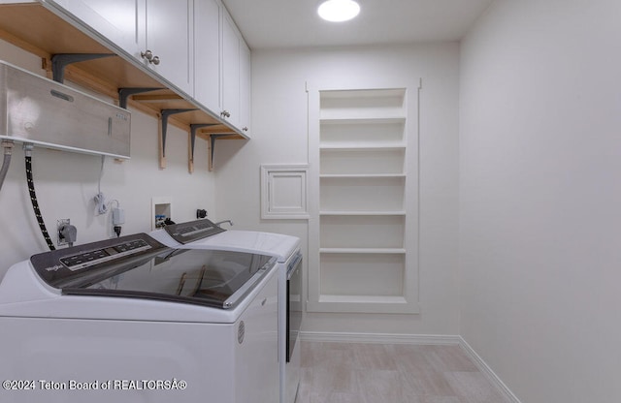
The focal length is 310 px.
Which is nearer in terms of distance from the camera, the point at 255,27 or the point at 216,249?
the point at 216,249

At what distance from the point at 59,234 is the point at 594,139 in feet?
7.07

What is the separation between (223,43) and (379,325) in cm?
253

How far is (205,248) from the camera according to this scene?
5.17 feet

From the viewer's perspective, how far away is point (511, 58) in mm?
1901

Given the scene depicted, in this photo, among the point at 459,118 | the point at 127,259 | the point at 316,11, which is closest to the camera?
the point at 127,259

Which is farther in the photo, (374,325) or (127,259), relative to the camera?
(374,325)

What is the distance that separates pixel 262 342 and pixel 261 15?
2177mm

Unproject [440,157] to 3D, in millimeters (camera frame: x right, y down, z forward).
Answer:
(1115, -380, 2682)

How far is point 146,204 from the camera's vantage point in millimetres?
1723

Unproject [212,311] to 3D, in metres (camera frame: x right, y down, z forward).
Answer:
(-0.26, 0.29, 0.81)

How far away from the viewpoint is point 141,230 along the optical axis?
66.0 inches

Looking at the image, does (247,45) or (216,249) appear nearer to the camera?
(216,249)

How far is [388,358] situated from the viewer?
8.04ft

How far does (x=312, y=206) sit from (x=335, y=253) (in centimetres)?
49

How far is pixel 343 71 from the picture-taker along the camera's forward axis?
8.95 feet

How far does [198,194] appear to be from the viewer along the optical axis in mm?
2461

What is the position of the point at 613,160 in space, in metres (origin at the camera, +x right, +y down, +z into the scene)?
(1.17, -0.16, 1.20)

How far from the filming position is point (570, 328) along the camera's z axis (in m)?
1.42

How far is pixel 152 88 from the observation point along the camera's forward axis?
1469mm

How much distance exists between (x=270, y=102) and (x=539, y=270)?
2319 mm

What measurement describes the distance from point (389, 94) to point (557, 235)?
1.82 meters

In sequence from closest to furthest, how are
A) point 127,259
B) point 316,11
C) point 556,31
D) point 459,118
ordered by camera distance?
point 127,259 → point 556,31 → point 316,11 → point 459,118
